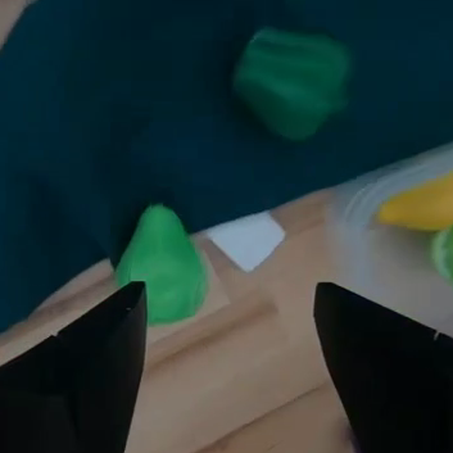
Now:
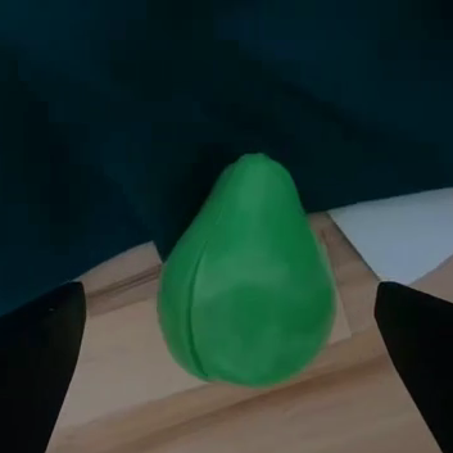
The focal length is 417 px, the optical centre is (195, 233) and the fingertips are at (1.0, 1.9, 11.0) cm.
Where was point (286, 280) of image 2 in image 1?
[178, 267]
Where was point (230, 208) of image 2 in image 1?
[147, 234]
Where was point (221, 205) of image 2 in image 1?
[142, 233]
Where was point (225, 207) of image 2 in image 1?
[144, 234]
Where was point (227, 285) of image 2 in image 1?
[151, 276]
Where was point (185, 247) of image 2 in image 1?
[126, 259]
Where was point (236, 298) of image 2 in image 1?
[156, 282]
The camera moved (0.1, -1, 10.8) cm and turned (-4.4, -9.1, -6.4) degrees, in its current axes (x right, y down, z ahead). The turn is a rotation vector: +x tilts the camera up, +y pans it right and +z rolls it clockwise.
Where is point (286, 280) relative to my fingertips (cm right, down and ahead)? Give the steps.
Match in image 1: (178, 267)
Lens distortion: small
Corrected for the turn = (178, 267) rotated by (4.4, 9.1, 6.4) degrees = (242, 237)
Shift in x = 242 − 286 = -44 px
Pixels from centre = 242 − 195 = 47 px
Depth = (focal length × move right − pixels from centre × move ahead) / shift = (417 × 0.1 − 47 × 10.8) / (-44) = (41.7 − 507.6) / (-44) = -465.9 / (-44) = 10.6 cm
Right of the camera = (x − centre x) × depth / focal length = (286 − 195) × 10.6 / 417 = 2.3 cm
Down from the camera = (y − centre y) × depth / focal length = (280 − 233) × 10.6 / 417 = 1.2 cm
Offset = (right, down, depth) − fingertips = (2.3, 1.2, 10.6) − (1.0, 1.9, 11.0) = (1.3, -0.7, -0.4) cm
Would the fingertips close on that exact spot? yes
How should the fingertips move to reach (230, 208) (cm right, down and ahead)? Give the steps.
Match in image 1: (147, 234)
Lens distortion: small
Corrected for the turn = (147, 234) rotated by (4.4, 9.1, 6.4) degrees = (215, 200)
Shift in x = 215 − 230 = -15 px
Pixels from centre = 215 − 195 = 20 px
Depth = (focal length × move right − pixels from centre × move ahead) / shift = (417 × 0.1 − 20 × 10.8) / (-15) = (41.7 − 216) / (-15) = -174.3 / (-15) = 11.6 cm
Right of the camera = (x − centre x) × depth / focal length = (230 − 195) × 11.6 / 417 = 1.0 cm
Down from the camera = (y − centre y) × depth / focal length = (208 − 233) × 11.6 / 417 = -0.7 cm
Offset = (right, down, depth) − fingertips = (1.0, -0.7, 11.6) − (1.0, 1.9, 11.0) = (0.0, -2.6, 0.6) cm
Would the fingertips close on that exact spot? no
